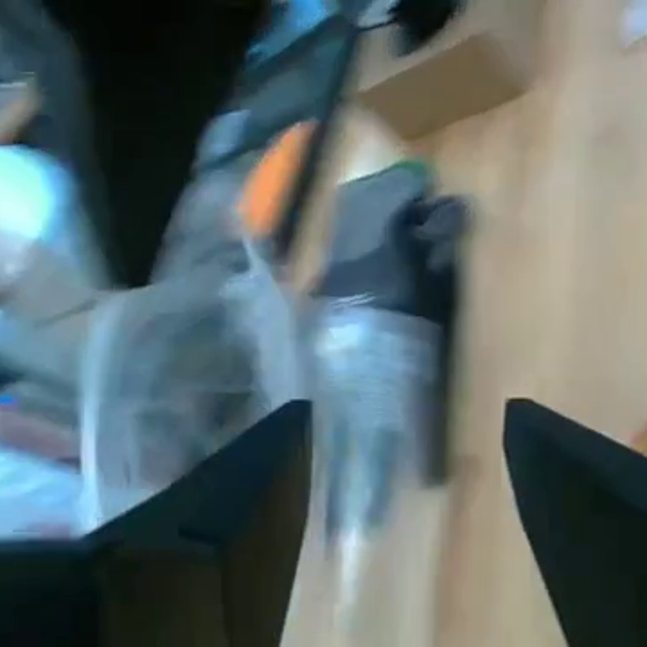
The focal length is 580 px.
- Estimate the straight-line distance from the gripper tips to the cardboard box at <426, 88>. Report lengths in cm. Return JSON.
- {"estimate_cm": 31.5}
